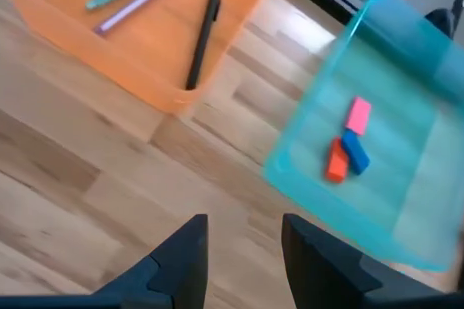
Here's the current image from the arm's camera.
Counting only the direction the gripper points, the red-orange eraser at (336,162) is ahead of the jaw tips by twenty-four centimetres.
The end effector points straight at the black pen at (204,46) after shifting three centimetres to the left and six centimetres up.
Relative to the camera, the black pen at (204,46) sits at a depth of thirty-four centimetres.
